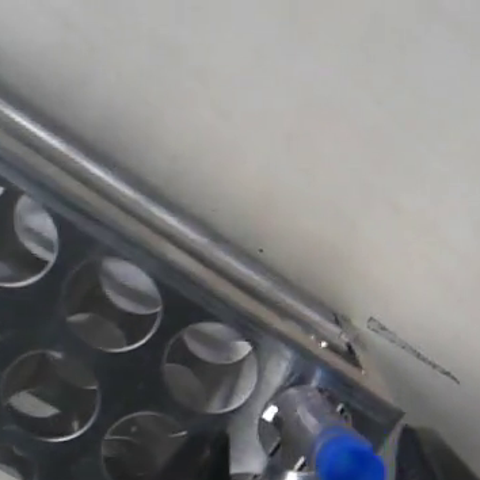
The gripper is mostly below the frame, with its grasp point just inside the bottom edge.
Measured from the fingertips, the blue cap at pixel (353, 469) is 7 mm away.
